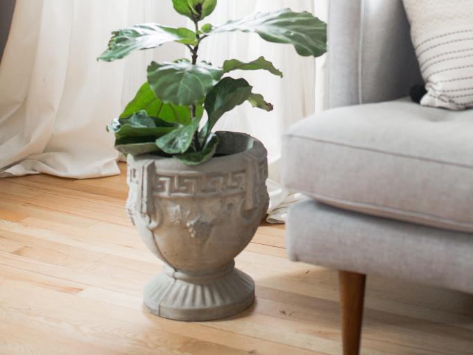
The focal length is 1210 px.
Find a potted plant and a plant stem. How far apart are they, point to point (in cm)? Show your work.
Potted plant: at (185, 145), depth ≈ 296.9 cm
Plant stem: at (193, 63), depth ≈ 311.0 cm
Gap in the image plane ≈ 20.6 cm
Depth gap = 311.0 − 296.9 = 14.1 cm
Total distance = √(gap in the image plane² + depth gap²) = √(20.6² + 14.1²) = 25.0 cm
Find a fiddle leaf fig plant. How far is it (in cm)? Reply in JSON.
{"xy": [191, 76], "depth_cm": 292.7}
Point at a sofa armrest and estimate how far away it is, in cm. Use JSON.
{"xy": [368, 42], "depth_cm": 305.0}
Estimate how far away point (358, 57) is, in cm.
303.7
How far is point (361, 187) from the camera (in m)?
2.72
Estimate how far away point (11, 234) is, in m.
3.69
